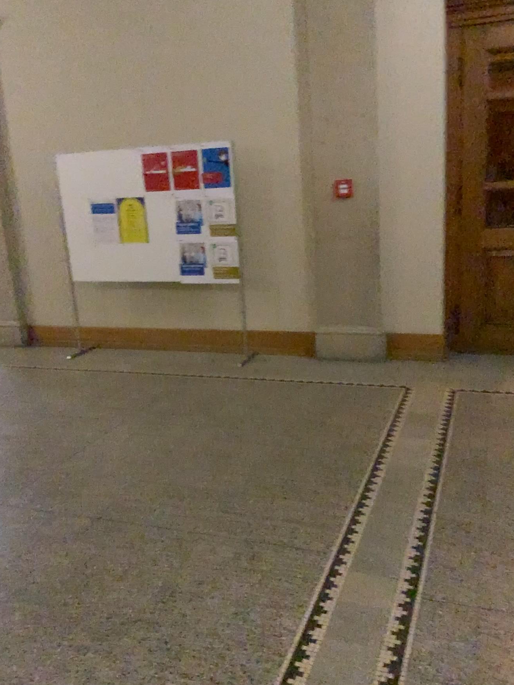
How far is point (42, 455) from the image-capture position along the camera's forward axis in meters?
3.91

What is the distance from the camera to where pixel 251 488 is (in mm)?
3324

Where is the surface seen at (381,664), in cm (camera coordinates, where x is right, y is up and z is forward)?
(41, -106, 208)

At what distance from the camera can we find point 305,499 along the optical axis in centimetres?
316

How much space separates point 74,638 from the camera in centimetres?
229

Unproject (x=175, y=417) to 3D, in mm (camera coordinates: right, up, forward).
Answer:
(-569, -522, 4399)

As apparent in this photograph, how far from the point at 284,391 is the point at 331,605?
8.32 ft

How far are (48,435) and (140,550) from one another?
5.52 ft

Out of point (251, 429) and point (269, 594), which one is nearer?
point (269, 594)

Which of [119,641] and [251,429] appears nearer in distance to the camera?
[119,641]

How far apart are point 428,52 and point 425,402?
2745 mm

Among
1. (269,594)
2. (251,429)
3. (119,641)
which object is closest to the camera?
(119,641)

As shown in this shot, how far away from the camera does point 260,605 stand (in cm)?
239

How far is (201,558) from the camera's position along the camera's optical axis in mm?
2726

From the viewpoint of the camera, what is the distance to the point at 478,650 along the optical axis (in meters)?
2.10

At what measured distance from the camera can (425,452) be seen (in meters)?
3.61

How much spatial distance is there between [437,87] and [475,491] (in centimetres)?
325

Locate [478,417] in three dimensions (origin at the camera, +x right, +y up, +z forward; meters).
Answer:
(1.44, -0.49, 4.06)

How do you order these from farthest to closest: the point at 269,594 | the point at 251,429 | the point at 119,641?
the point at 251,429 > the point at 269,594 > the point at 119,641

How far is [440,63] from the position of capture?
4.86 metres

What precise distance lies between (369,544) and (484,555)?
18.6 inches

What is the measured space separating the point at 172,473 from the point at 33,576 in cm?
102

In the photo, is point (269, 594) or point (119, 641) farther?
point (269, 594)
